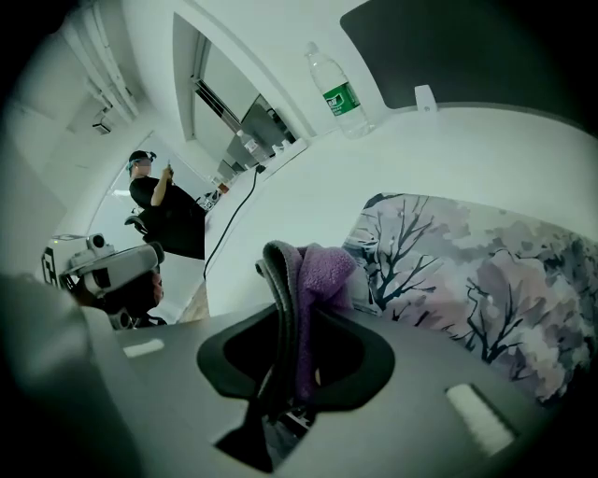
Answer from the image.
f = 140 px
Input: Let me know the depth of the purple cloth. Answer in a sentence. Not visible? Then just say "null".
Output: The z-distance from the camera to the purple cloth is 100 mm.
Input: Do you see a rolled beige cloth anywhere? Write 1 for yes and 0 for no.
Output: 0
Input: please estimate depth for pixel <356, 119>
Answer in a sentence.
Output: The camera is separated from pixel <356, 119> by 238 mm.
Input: what's the real distance pixel <422, 298> to pixel <246, 175>
Answer in a sentence.
Output: The distance separating pixel <422, 298> and pixel <246, 175> is roughly 1132 mm.
